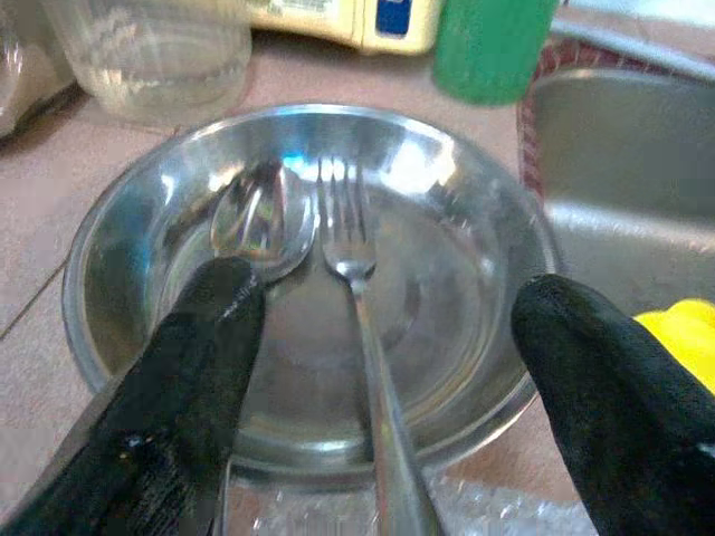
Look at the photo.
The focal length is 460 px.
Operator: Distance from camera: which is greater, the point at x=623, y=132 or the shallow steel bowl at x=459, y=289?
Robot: the point at x=623, y=132
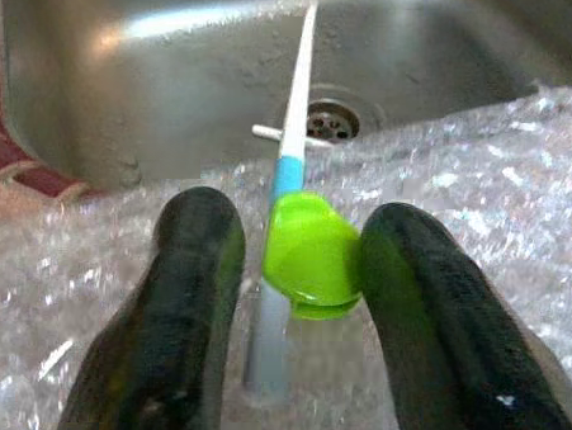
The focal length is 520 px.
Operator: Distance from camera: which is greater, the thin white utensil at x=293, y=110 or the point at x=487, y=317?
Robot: the thin white utensil at x=293, y=110
